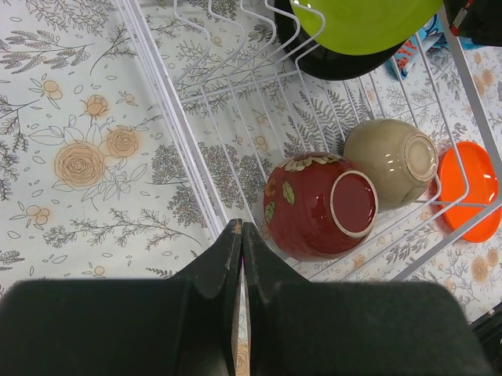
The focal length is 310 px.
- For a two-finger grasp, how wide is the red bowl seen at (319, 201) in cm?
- approximately 10.4 cm
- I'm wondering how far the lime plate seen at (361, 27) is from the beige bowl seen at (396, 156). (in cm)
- approximately 12.9 cm
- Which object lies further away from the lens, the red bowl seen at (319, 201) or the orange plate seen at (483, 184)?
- the orange plate
